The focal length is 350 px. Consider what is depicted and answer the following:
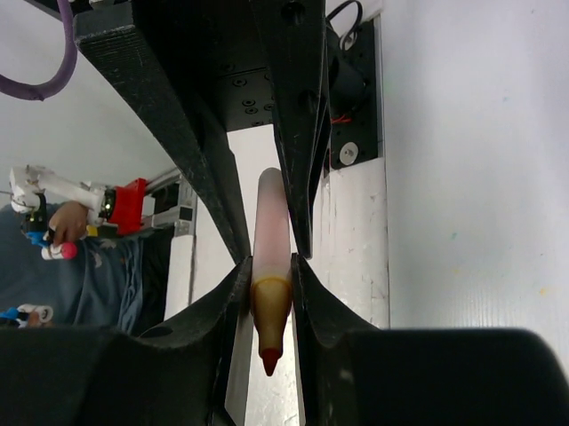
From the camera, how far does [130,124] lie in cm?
124.9

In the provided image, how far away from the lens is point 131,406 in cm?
3.6

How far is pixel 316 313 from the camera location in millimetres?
83

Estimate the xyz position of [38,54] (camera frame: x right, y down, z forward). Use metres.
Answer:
(-0.618, -0.402, 0.867)

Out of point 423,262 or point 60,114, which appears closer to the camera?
point 423,262

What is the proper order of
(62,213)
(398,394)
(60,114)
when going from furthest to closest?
(60,114) → (62,213) → (398,394)

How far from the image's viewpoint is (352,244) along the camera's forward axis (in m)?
0.433

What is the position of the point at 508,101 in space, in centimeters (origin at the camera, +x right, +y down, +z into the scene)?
(20.5, -10.5, 32.0)

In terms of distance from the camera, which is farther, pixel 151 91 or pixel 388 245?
pixel 388 245

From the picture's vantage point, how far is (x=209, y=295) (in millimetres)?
98

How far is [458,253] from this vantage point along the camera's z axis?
334mm

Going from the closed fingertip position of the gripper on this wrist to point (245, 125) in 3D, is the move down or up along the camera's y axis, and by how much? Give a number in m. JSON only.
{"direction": "up", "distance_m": 0.068}

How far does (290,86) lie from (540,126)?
280mm

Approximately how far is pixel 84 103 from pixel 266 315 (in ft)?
4.104

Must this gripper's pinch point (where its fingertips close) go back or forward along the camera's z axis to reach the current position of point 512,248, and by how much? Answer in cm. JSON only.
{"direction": "forward", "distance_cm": 15.1}

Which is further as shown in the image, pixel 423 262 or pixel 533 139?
pixel 423 262

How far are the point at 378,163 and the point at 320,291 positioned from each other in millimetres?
349

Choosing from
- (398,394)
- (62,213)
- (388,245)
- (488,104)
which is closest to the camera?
(398,394)

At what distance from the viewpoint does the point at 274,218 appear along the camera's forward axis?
0.145 meters

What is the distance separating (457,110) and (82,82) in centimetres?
108.3

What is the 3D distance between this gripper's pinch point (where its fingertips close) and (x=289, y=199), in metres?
0.028

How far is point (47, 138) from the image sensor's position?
1.194 m

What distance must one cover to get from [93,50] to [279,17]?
2.29 inches

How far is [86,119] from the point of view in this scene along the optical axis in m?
1.172

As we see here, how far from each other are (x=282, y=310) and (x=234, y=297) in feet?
0.074

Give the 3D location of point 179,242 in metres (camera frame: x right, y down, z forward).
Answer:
(-0.237, 0.060, 0.778)

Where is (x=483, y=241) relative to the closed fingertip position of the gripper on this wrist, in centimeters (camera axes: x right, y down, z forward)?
(18.5, 0.5, 17.0)
